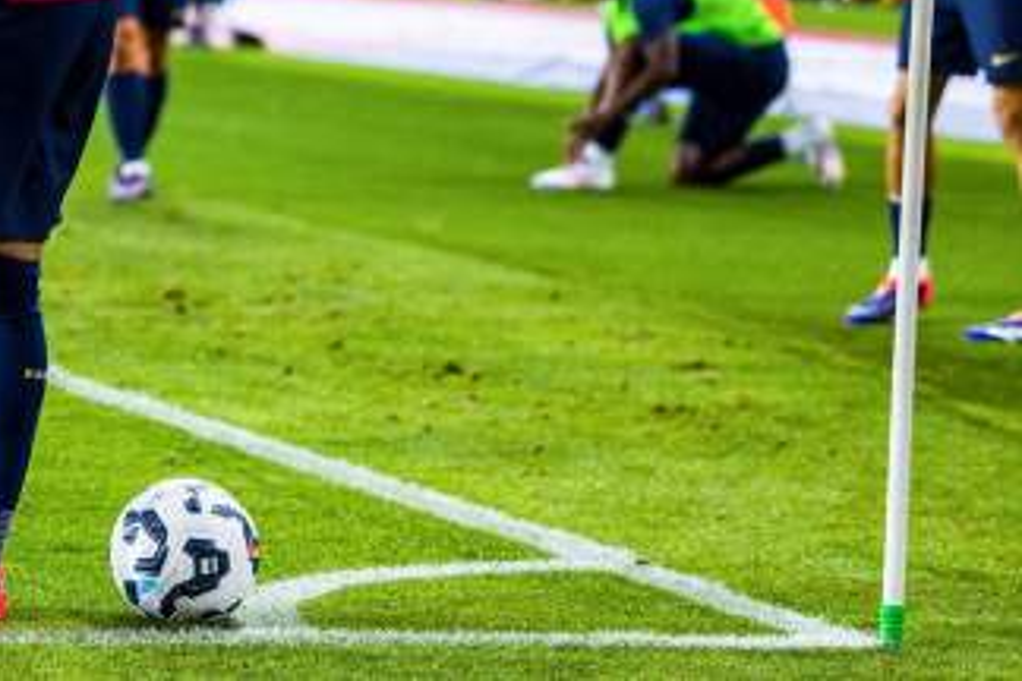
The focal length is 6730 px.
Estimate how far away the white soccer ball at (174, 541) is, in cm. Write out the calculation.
Edge pixels: (108, 549), (258, 549)
Real size ≈ 28.4 cm
Size in pixels = 258 - 108 = 150 px
Depth = focal length · real size / size in pixels = 6730 · 28.4 / 150 = 1274.2 cm
